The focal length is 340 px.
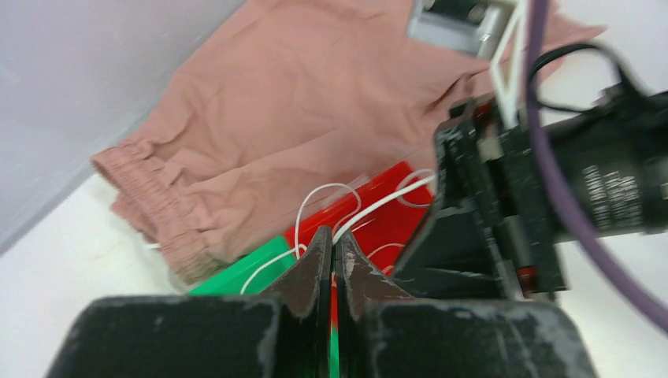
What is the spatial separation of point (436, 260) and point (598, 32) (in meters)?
0.392

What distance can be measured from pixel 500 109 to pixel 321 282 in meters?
0.103

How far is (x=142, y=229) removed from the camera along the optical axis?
342 millimetres

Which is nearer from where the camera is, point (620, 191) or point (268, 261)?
point (620, 191)

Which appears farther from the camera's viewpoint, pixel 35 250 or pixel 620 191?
pixel 35 250

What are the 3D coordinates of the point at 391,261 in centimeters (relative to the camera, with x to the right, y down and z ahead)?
(5.1, 7.0, 33.2)

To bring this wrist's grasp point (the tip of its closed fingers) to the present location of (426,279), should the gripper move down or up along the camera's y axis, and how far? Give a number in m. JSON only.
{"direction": "down", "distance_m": 0.031}

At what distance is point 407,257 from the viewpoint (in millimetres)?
188

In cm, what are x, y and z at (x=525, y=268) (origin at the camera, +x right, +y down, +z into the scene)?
(8.2, 3.5, 15.0)

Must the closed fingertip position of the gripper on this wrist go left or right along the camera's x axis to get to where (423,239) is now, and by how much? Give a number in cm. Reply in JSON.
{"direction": "right", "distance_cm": 4.6}

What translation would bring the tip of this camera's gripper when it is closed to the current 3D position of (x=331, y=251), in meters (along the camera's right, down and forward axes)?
(-0.001, 0.001, -0.038)

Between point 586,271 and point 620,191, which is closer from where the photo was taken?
point 620,191

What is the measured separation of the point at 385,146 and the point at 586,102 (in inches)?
9.19

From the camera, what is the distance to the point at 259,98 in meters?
0.388

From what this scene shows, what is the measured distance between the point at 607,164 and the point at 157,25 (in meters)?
0.432

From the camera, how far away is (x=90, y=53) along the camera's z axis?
344 mm

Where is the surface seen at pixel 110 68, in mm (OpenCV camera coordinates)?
(-249, -133, 367)

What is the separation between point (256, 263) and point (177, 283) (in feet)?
0.419

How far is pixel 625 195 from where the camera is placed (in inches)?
5.04

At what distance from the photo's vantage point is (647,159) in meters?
0.123

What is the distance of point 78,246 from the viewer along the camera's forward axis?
37.2 cm

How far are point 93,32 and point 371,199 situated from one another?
0.321 meters

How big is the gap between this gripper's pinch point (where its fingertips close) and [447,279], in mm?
74

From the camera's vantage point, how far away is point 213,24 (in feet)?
1.414

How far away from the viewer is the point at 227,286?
0.270 m

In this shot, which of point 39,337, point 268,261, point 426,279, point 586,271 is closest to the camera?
point 426,279

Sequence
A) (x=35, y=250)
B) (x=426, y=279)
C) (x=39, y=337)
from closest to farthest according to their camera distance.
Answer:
(x=426, y=279)
(x=39, y=337)
(x=35, y=250)
